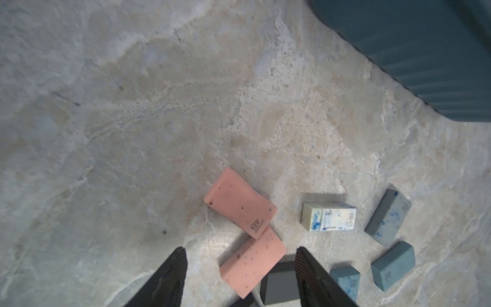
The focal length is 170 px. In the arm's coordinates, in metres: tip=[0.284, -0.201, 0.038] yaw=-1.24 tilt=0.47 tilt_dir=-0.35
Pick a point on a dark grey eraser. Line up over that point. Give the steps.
Dark grey eraser: pixel (280, 285)
Where the gripper would land: (231, 230)
Error right in the picture ≈ 0.033 m
Error up in the picture ≈ -0.041 m
Picture right, in the arm's axes = (cos(yaw), sin(yaw)) = (cos(-1.24), sin(-1.24)) = (0.325, -0.946)
Picture up, in the arm's axes = (-sin(yaw), cos(yaw)) = (0.946, 0.325)
Move = error right * picture right + error up * picture up = 0.033 * (0.325, -0.946) + (-0.041) * (0.946, 0.325) = (-0.028, -0.045) m
New position = tip + move = (0.284, -0.201) + (-0.028, -0.045) = (0.256, -0.246) m
Length of the move = sqrt((-0.028)^2 + (-0.045)^2) = 0.053 m
Lined up to begin with (within 0.02 m)? 0.053 >= 0.02, so no
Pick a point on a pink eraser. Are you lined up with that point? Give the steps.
Pink eraser: pixel (252, 265)
Where the gripper would land: (231, 230)
Error right in the picture ≈ 0.012 m
Error up in the picture ≈ -0.021 m
Picture right, in the arm's axes = (cos(yaw), sin(yaw)) = (cos(-1.24), sin(-1.24)) = (0.325, -0.946)
Picture up, in the arm's axes = (-sin(yaw), cos(yaw)) = (0.946, 0.325)
Move = error right * picture right + error up * picture up = 0.012 * (0.325, -0.946) + (-0.021) * (0.946, 0.325) = (-0.016, -0.018) m
New position = tip + move = (0.284, -0.201) + (-0.016, -0.018) = (0.268, -0.219) m
Length of the move = sqrt((-0.016)^2 + (-0.018)^2) = 0.024 m
Lined up (within 0.02 m)? 0.024 >= 0.02, so no
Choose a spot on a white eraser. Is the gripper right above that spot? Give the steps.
White eraser: pixel (329, 216)
Where the gripper would land: (231, 230)
Error right in the picture ≈ 0.072 m
Error up in the picture ≈ 0.005 m
Picture right, in the arm's axes = (cos(yaw), sin(yaw)) = (cos(-1.24), sin(-1.24)) = (0.325, -0.946)
Picture up, in the arm's axes = (-sin(yaw), cos(yaw)) = (0.946, 0.325)
Move = error right * picture right + error up * picture up = 0.072 * (0.325, -0.946) + 0.005 * (0.946, 0.325) = (0.028, -0.066) m
New position = tip + move = (0.284, -0.201) + (0.028, -0.066) = (0.312, -0.267) m
Length of the move = sqrt(0.028^2 + (-0.066)^2) = 0.072 m
Lined up (within 0.02 m)? 0.072 >= 0.02, so no
